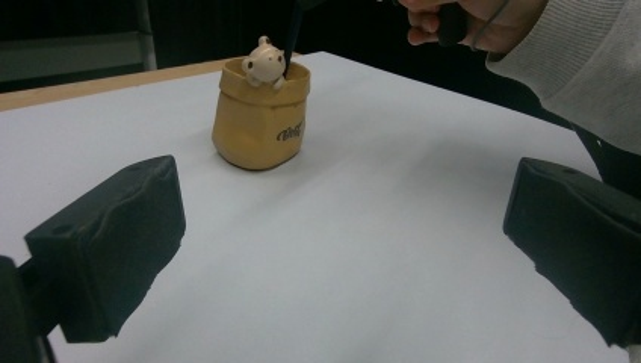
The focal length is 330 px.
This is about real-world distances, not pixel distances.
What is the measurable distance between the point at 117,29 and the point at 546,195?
2041mm

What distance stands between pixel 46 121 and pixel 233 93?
0.644 feet

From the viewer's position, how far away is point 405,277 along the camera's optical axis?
210mm

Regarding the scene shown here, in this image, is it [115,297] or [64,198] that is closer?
[115,297]

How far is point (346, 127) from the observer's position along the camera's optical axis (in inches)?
15.41

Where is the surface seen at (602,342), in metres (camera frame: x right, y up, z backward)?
(0.164, -0.094, -0.190)

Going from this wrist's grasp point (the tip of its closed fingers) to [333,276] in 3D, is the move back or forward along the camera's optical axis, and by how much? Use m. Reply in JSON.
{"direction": "forward", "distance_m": 0.095}

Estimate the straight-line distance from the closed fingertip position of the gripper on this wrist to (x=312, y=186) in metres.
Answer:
0.172

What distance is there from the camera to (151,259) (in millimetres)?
70

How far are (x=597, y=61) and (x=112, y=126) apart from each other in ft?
1.353

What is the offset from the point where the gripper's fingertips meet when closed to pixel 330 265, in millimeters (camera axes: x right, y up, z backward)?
(2, -58, -102)

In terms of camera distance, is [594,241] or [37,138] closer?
[594,241]

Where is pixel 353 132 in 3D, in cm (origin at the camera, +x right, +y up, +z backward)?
(3.8, 5.8, -38.3)

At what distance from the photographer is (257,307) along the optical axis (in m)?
0.177

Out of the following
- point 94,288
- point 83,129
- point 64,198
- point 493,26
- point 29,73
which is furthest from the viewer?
point 29,73

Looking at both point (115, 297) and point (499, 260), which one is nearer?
point (115, 297)

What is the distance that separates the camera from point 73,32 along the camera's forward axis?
1.482m

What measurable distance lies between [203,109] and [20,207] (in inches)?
7.92

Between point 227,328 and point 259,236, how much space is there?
2.69 inches

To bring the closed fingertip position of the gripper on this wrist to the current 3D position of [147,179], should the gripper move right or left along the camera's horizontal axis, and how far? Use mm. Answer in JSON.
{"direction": "left", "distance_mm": 42}

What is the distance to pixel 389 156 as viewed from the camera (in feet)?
1.135

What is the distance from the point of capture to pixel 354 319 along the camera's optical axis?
17.9 centimetres

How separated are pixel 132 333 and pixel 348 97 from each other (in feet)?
1.332

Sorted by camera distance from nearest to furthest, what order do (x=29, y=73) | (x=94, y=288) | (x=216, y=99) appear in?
(x=94, y=288) → (x=216, y=99) → (x=29, y=73)

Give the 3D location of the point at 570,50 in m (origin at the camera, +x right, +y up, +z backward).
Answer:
(0.187, 0.098, -0.243)

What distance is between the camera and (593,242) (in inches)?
2.40

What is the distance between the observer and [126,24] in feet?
5.472
